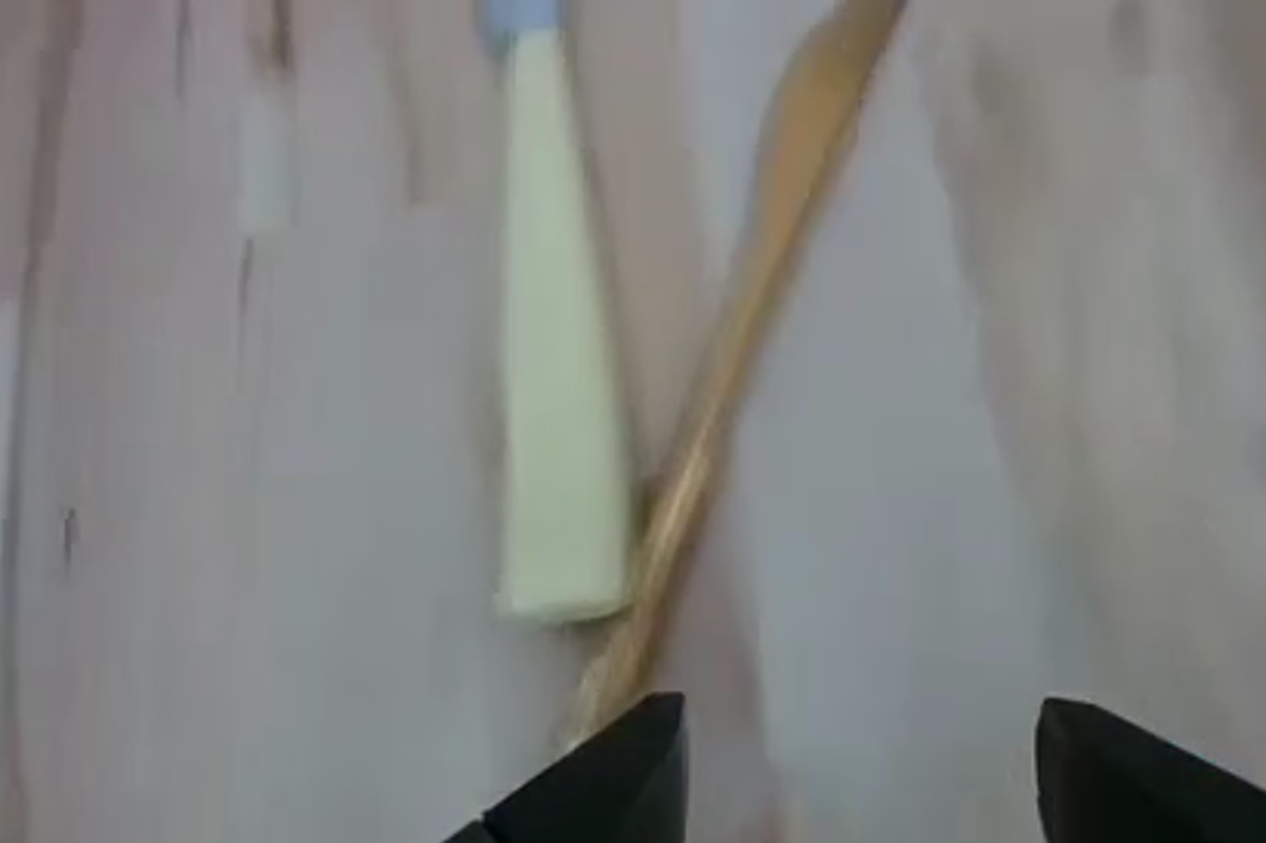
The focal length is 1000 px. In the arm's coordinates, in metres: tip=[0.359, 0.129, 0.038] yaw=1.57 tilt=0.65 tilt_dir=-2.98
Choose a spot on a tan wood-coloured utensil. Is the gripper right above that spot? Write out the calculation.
Tan wood-coloured utensil: pixel (825, 81)
Where the gripper would land: (874, 775)
Error right in the picture ≈ -0.005 m
Error up in the picture ≈ 0.124 m
Picture right, in the arm's axes = (cos(yaw), sin(yaw)) = (cos(1.57), sin(1.57)) = (0.001, 1.000)
Picture up, in the arm's axes = (-sin(yaw), cos(yaw)) = (-1.000, 0.001)
Move = error right · picture right + error up · picture up = -0.005 · (0.001, 1.000) + 0.124 · (-1.000, 0.001) = (-0.124, -0.005) m
Target = tip + move = (0.359, 0.129) + (-0.124, -0.005) = (0.235, 0.124) m
Length of the move = √((-0.124)² + (-0.005)²) = 0.124 m
Lined up (within 0.02 m)? 0.124 ≥ 0.02, so no
